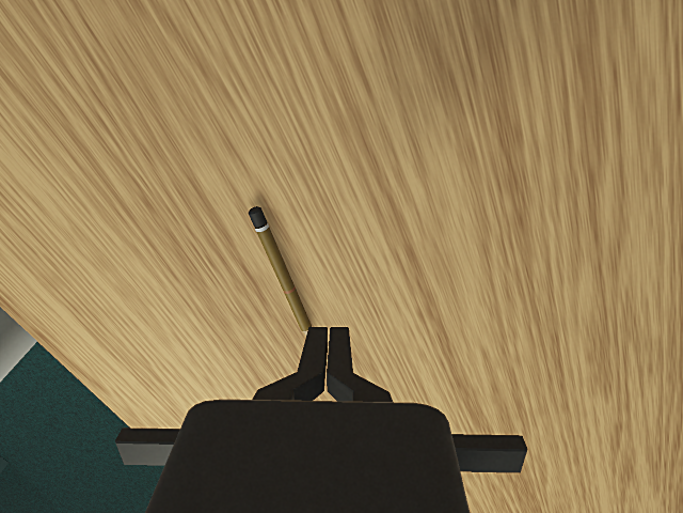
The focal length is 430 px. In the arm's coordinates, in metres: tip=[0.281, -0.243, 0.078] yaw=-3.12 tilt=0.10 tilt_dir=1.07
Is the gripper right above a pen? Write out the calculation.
Pen: pixel (279, 267)
Where the gripper would land: (340, 254)
Gap right in the picture: about -0.034 m
Gap up in the picture: about -0.006 m
Picture right, in the arm's axes = (cos(yaw), sin(yaw)) = (cos(-3.12), sin(-3.12)) = (-1.000, -0.022)
Picture up, in the arm's axes = (-sin(yaw), cos(yaw)) = (0.022, -1.000)
Move = gap right * picture right + gap up * picture up = -0.034 * (-1.000, -0.022) + (-0.006) * (0.022, -1.000) = (0.034, 0.007) m
Goal = tip + move = (0.281, -0.243) + (0.034, 0.007) = (0.315, -0.236) m
Length of the move = sqrt(0.034^2 + 0.007^2) = 0.035 m
Lined up (within 0.02 m)? 0.035 >= 0.02, so no
